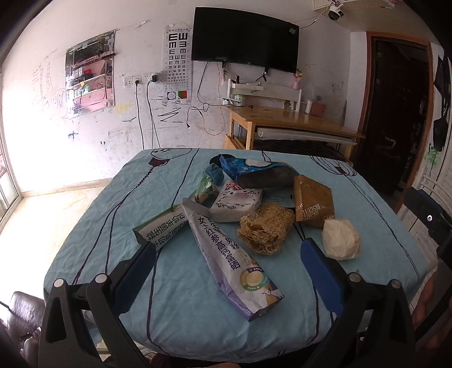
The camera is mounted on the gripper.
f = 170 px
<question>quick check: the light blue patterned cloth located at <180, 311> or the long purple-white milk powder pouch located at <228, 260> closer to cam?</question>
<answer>the light blue patterned cloth</answer>
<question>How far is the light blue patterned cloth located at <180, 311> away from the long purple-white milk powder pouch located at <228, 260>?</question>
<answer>around 6.4 centimeters</answer>
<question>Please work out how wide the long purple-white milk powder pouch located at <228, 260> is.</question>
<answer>around 3.6 centimeters</answer>
